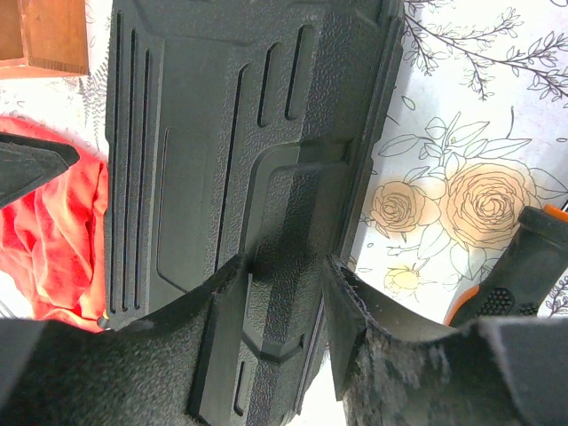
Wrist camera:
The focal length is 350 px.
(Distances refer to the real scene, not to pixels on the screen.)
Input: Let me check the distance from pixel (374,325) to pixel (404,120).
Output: 12.3cm
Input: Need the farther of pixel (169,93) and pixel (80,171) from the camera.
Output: Pixel (80,171)
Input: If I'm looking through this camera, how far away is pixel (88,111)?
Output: 32.4cm
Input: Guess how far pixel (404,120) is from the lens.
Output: 16.7cm
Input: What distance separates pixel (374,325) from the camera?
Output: 7.2cm
